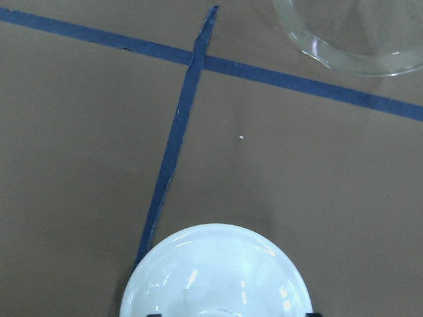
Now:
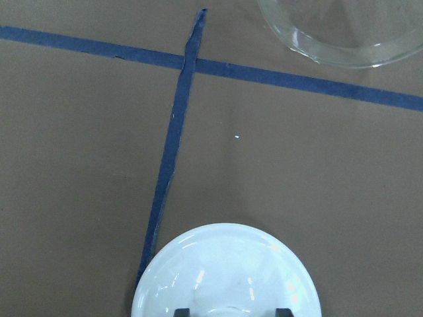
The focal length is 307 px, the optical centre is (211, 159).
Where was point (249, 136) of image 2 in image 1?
[254, 137]
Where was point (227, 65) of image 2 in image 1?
[236, 63]
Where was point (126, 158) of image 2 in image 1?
[128, 151]
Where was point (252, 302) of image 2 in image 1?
[244, 306]
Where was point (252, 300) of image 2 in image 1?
[244, 304]
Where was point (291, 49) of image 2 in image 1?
[303, 52]
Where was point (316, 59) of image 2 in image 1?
[327, 64]
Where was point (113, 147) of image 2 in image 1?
[115, 140]
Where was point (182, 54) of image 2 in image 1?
[191, 50]
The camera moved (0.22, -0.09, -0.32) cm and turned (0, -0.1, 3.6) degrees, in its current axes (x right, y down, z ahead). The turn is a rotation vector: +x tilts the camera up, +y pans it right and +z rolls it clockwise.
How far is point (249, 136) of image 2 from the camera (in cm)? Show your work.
Match in image 1: (254, 137)
Lens distortion: small
Without the rotation = (254, 137) rotated by (0, 0.1, -3.6) degrees = (253, 134)
Shift in x = 253 - 249 = 4 px, too small to triangulate
Depth ≈ 20.1 cm
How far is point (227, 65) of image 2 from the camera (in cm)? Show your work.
Match in image 1: (236, 63)
Lens distortion: small
Without the rotation = (236, 63) rotated by (0, 0.1, -3.6) degrees = (230, 62)
Shift in x = 230 - 227 = 3 px, too small to triangulate
Depth ≈ 20.7 cm
